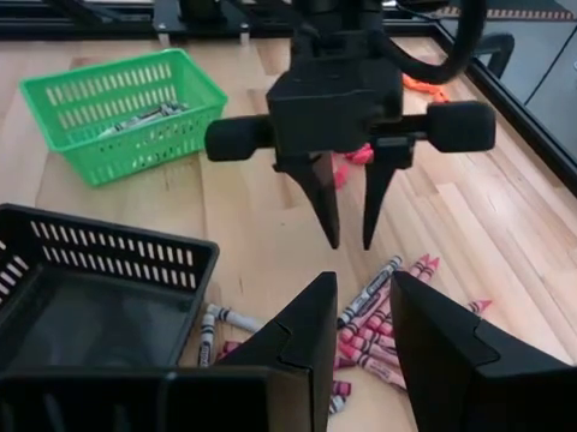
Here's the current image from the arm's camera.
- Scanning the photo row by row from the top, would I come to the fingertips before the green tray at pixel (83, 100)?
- No.
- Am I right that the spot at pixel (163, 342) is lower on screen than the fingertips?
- Yes.
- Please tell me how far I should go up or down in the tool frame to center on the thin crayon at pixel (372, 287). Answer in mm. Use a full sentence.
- The TCP, moving up or down in the gripper's own frame to center on the thin crayon at pixel (372, 287), needs to go 105 millimetres down.
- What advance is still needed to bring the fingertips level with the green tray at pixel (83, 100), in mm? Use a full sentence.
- To be level with the green tray at pixel (83, 100), the gripper must still advance 306 millimetres.
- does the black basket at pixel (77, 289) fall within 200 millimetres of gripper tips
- No
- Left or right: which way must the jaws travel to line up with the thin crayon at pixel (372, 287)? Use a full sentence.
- With the gripper as reference, the thin crayon at pixel (372, 287) sits to the right.
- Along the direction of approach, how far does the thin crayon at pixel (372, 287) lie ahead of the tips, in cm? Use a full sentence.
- Only counting the approach direction, the thin crayon at pixel (372, 287) is forward of the fingertip plane by 17.7 centimetres.
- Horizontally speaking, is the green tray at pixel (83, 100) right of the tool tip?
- No
